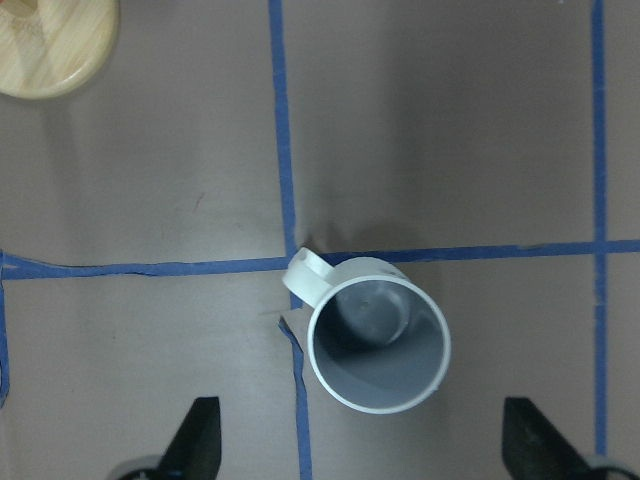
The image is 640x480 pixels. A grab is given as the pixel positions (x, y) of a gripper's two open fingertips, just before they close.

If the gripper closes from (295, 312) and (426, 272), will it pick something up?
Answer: Yes

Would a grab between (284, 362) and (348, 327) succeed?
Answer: Yes

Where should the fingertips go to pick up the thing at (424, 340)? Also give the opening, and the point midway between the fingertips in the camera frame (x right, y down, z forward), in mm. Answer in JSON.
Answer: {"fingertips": [[339, 327], [444, 288]], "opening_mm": 73, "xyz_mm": [45, 44, 304]}

